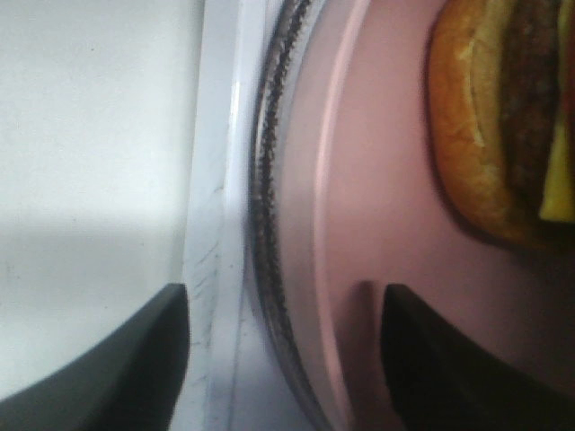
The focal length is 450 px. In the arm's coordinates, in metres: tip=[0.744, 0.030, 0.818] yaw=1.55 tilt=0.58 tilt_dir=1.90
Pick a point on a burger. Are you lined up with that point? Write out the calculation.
Burger: pixel (501, 90)
Where the gripper would land: (288, 314)
Gap right in the image ≈ 0.072 m
Gap up in the image ≈ 0.061 m
Image right, in the arm's axes = (cos(yaw), sin(yaw)) = (cos(1.55), sin(1.55)) = (0.021, 1.000)
Image up, in the arm's axes = (-sin(yaw), cos(yaw)) = (-1.000, 0.021)
Move = gap right × image right + gap up × image up = 0.072 × (0.021, 1.000) + 0.061 × (-1.000, 0.021) = (-0.059, 0.073) m
Goal = tip + move = (0.744, 0.030) + (-0.059, 0.073) = (0.685, 0.103) m
Length of the move = √((-0.059)² + 0.073²) = 0.094 m
Lined up (within 0.02 m)? 0.094 ≥ 0.02, so no
